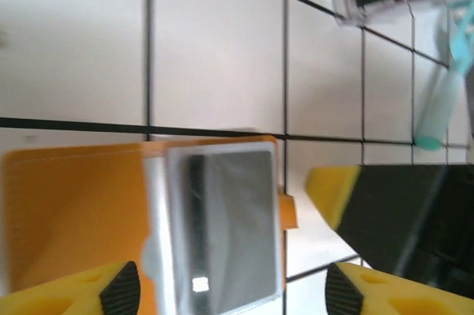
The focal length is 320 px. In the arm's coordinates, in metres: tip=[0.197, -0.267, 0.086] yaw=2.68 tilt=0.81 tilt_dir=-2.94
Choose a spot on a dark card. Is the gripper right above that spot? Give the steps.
Dark card: pixel (233, 226)
Where the gripper would land: (138, 235)
Offset right in the picture ≈ 0.056 m
Offset up in the picture ≈ -0.003 m
Picture right, in the arm's axes = (cos(yaw), sin(yaw)) = (cos(2.68), sin(2.68)) = (-0.895, 0.445)
Picture up, in the arm's axes = (-sin(yaw), cos(yaw)) = (-0.445, -0.895)
Move = offset right * picture right + offset up * picture up = 0.056 * (-0.895, 0.445) + (-0.003) * (-0.445, -0.895) = (-0.049, 0.028) m
Target = tip + move = (0.197, -0.267) + (-0.049, 0.028) = (0.148, -0.239) m
Distance to move = sqrt((-0.049)^2 + 0.028^2) = 0.056 m
Lined up (within 0.02 m)? 0.056 >= 0.02, so no
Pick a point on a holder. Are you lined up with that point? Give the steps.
Holder: pixel (75, 216)
Where the gripper would land: (138, 235)
Offset right in the picture ≈ -0.025 m
Offset up in the picture ≈ 0.011 m
Picture right, in the arm's axes = (cos(yaw), sin(yaw)) = (cos(2.68), sin(2.68)) = (-0.895, 0.445)
Picture up, in the arm's axes = (-sin(yaw), cos(yaw)) = (-0.445, -0.895)
Move = offset right * picture right + offset up * picture up = -0.025 * (-0.895, 0.445) + 0.011 * (-0.445, -0.895) = (0.017, -0.021) m
Target = tip + move = (0.197, -0.267) + (0.017, -0.021) = (0.214, -0.288) m
Distance to move = sqrt(0.017^2 + (-0.021)^2) = 0.027 m
Lined up (within 0.02 m)? 0.027 >= 0.02, so no
